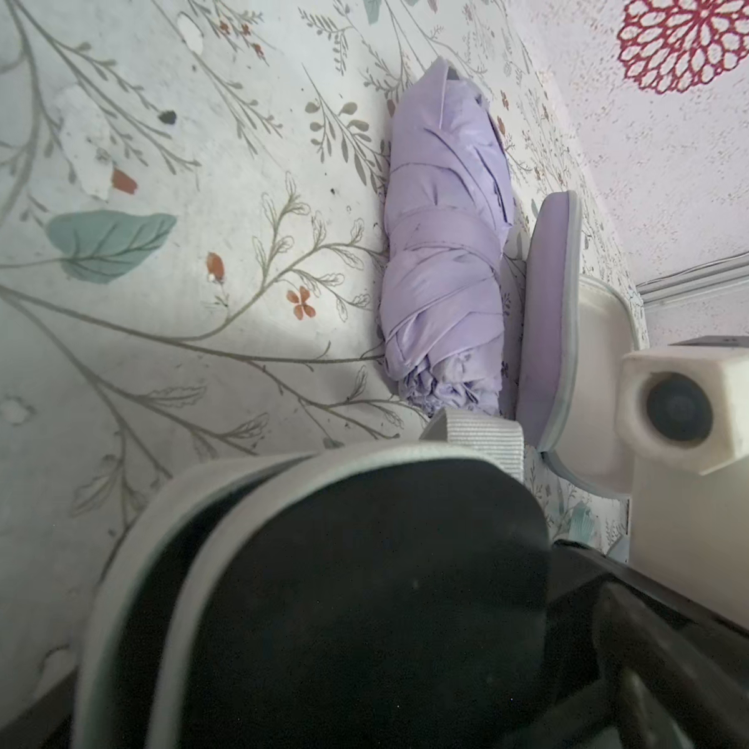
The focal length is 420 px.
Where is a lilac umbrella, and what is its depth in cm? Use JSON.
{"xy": [442, 272], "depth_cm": 16.3}
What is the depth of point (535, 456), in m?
0.273
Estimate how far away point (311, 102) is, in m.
0.166
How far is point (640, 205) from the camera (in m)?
0.686
